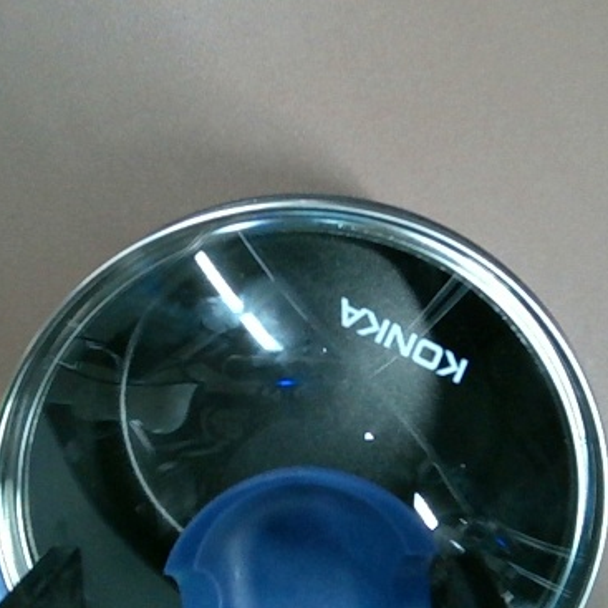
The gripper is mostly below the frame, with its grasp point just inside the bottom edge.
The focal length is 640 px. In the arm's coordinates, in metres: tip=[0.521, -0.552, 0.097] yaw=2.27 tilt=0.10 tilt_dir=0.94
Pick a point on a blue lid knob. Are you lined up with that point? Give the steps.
Blue lid knob: pixel (302, 592)
Where the gripper would land: (266, 592)
Error right in the picture ≈ 0.009 m
Error up in the picture ≈ 0.008 m
Picture right, in the arm's axes = (cos(yaw), sin(yaw)) = (cos(2.27), sin(2.27)) = (-0.644, 0.765)
Picture up, in the arm's axes = (-sin(yaw), cos(yaw)) = (-0.765, -0.644)
Move = error right × picture right + error up × picture up = 0.009 × (-0.644, 0.765) + 0.008 × (-0.765, -0.644) = (-0.012, 0.002) m
Goal = tip + move = (0.521, -0.552) + (-0.012, 0.002) = (0.509, -0.550) m
Length of the move = √((-0.012)² + 0.002²) = 0.012 m
Lined up (within 0.02 m)? 0.012 < 0.02, so yes
